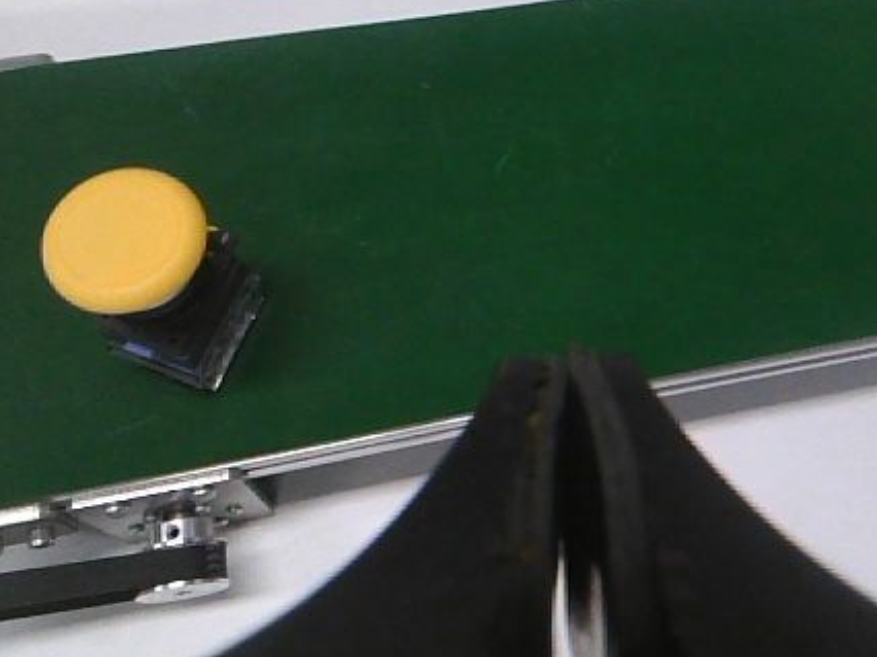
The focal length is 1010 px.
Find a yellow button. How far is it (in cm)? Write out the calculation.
Position in the image: (126, 235)
Endpoints: (124, 169), (124, 312)
Size in the image = 312 − 169 = 143 px
Real size ≈ 3.6 cm
Distance = focal length × real size / size in the image = 1010 × 3.6 / 143 = 25.4 cm
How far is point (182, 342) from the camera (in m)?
0.282
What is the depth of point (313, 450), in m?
0.301
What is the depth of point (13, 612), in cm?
29.9
